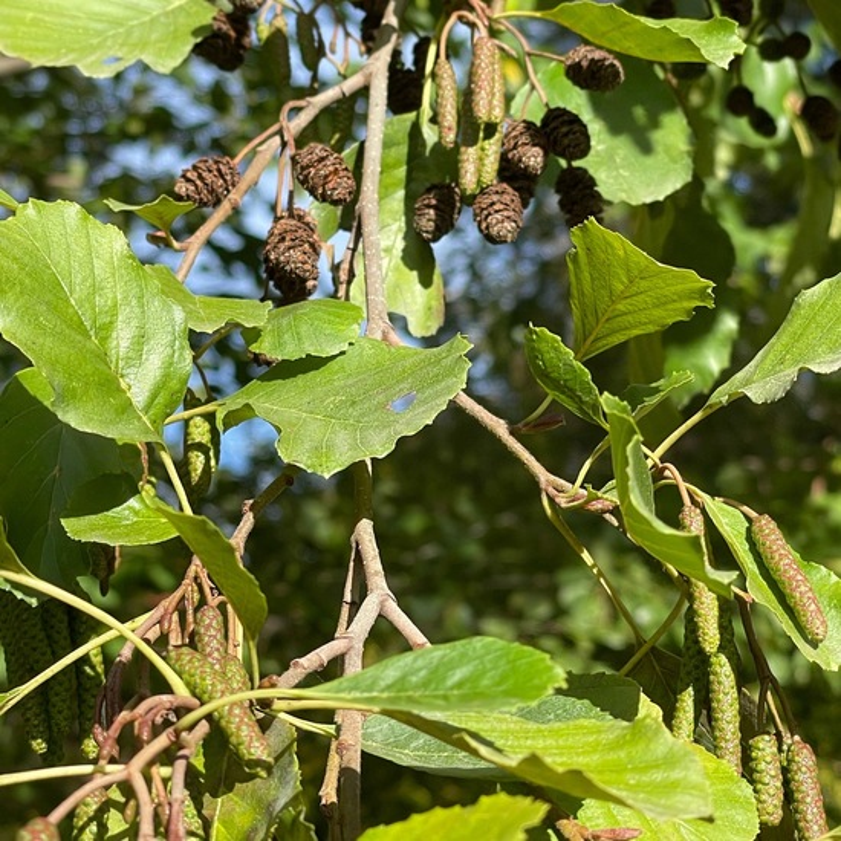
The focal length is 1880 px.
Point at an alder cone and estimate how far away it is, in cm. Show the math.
Pixel: (292, 257)
Edge pixels: (291, 214), (294, 301)
Span in the image = √((294 − 291)² + (301 − 214)²) = 87 px
Physical span ≈ 1.9 cm
Depth = focal length × physical span ÷ span in the image = 1880 × 1.9 ÷ 87 = 41.1 cm
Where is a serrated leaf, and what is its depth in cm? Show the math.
Pixel: (584, 759)
Edge pixels: (392, 713), (707, 786)
Span in the image = √((707 − 392)² + (786 − 713)²) = 323 px
Physical span ≈ 5.2 cm
Depth = focal length × physical span ÷ span in the image = 1880 × 5.2 ÷ 323 = 30.3 cm
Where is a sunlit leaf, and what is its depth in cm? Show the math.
Pixel: (352, 401)
Edge pixels: (230, 425), (465, 373)
Span in the image = √((465 − 230)² + (425 − 373)²) = 241 px
Physical span ≈ 4.7 cm
Depth = focal length × physical span ÷ span in the image = 1880 × 4.7 ÷ 241 = 36.7 cm
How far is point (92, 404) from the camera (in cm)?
35.1
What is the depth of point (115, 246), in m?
0.36
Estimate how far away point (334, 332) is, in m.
0.37
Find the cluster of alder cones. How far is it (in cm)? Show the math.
Pixel: (509, 147)
Edge pixels: (427, 240), (598, 48)
Span in the image = √((598 − 427)² + (240 − 48)²) = 257 px
Physical span ≈ 5.9 cm
Depth = focal length × physical span ÷ span in the image = 1880 × 5.9 ÷ 257 = 43.2 cm
